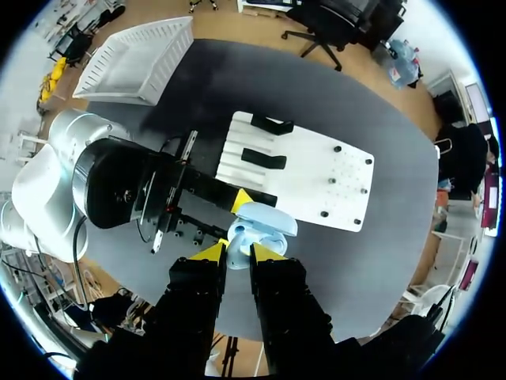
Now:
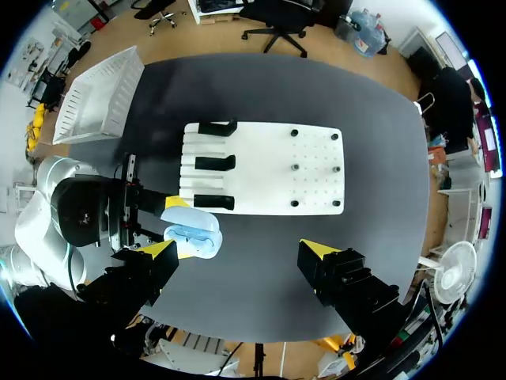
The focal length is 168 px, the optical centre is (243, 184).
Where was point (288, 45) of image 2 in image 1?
[325, 55]
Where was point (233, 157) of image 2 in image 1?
[284, 158]
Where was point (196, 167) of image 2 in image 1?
[242, 158]
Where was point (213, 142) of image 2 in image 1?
[261, 137]
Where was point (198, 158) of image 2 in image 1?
[245, 150]
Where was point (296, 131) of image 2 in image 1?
[339, 148]
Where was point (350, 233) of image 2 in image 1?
[360, 251]
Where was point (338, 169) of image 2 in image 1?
[366, 191]
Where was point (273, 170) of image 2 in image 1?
[313, 179]
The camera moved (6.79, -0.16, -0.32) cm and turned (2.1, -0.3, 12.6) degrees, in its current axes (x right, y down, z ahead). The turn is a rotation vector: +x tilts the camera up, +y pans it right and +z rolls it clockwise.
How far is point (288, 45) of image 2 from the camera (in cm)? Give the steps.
Same point in image 1: (325, 55)
Lens distortion: too large to triangulate
Estimated depth ≈ 105.4 cm
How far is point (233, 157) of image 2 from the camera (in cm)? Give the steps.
Same point in image 1: (284, 158)
Lens distortion: small
Corrected for the turn = (284, 158) rotated by (-2.1, 0.3, -12.6) degrees = (279, 156)
Parallax in x = 279 - 233 = 46 px
Pixels from centre = 279 - 243 = 36 px
Depth = (focal length · move right - pixels from centre · move ahead) / parallax = (168 · 6.79 - 36 · (-0.32)) / 46 = (1140.72 - (-11.52)) / 46 = 1152.24 / 46 = 25.0 cm
